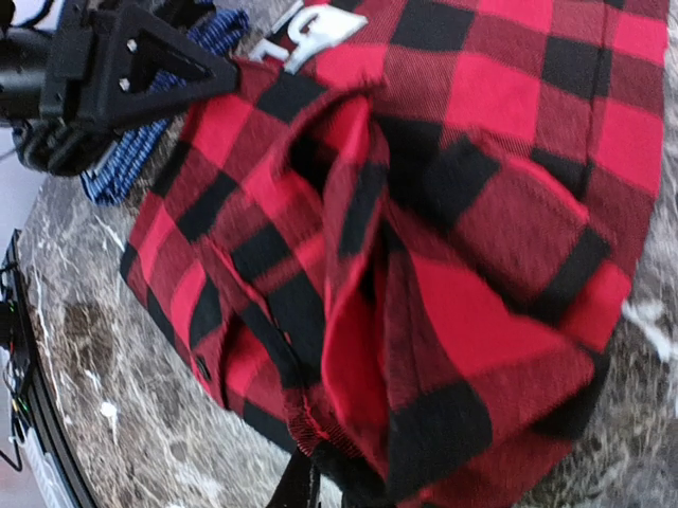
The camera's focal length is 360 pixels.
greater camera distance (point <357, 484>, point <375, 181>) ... Point <375, 181>.
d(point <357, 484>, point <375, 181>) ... 0.081 meters.
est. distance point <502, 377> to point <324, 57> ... 0.174 meters.
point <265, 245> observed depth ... 0.127 meters.
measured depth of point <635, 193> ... 0.108 meters.
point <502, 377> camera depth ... 0.079 meters.
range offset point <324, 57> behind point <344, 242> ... 0.078 meters.
